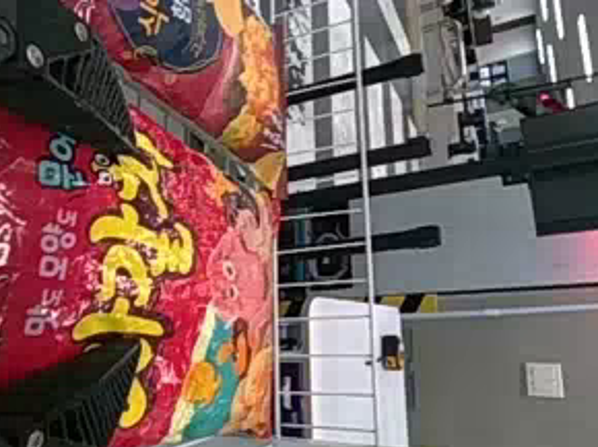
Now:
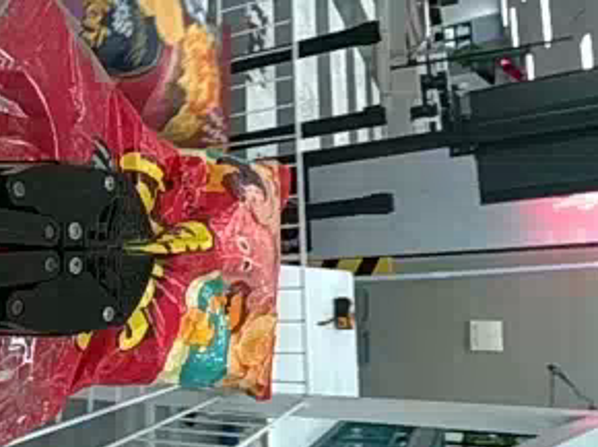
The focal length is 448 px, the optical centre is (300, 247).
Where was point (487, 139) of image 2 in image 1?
[545, 165]
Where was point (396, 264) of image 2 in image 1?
[443, 301]
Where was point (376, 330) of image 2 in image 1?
[421, 371]
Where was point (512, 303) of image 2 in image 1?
[572, 345]
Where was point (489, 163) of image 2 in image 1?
[546, 192]
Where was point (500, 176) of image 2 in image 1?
[559, 204]
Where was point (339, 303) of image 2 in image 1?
[387, 342]
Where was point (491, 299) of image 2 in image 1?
[549, 340]
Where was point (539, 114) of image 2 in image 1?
out of view
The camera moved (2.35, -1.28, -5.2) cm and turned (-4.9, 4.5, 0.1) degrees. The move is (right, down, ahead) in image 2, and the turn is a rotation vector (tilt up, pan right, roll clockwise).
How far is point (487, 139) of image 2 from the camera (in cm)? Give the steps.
In image 1: (545, 165)
Lens distortion: small
Without the rotation = (545, 165) rotated by (4.9, -4.5, -0.1) degrees = (505, 128)
Parallax in x = 505 - 487 = 18 px
Pixels from centre = 505 - 300 = 205 px
Depth = (focal length * move right - pixels from centre * move ahead) / parallax = (448 * 2.35 - 205 * (-5.2)) / 18 = (1052.8 - (-1066)) / 18 = 2118.8 / 18 = 117.7 cm
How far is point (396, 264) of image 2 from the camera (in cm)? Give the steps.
In image 1: (443, 301)
Lens distortion: small
Without the rotation = (443, 301) rotated by (4.9, -4.5, -0.1) degrees = (404, 261)
Parallax in x = 404 - 396 = 8 px, too small to triangulate
Estimated depth ~ 199.3 cm
